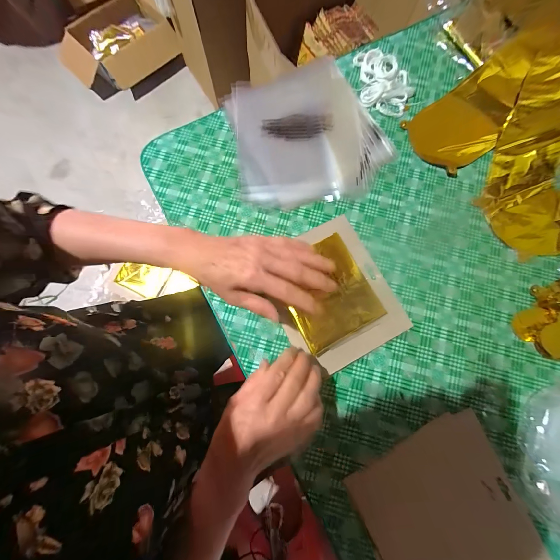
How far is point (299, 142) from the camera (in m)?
0.40
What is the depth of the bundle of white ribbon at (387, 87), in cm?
43.6
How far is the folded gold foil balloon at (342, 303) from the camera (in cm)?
36.1
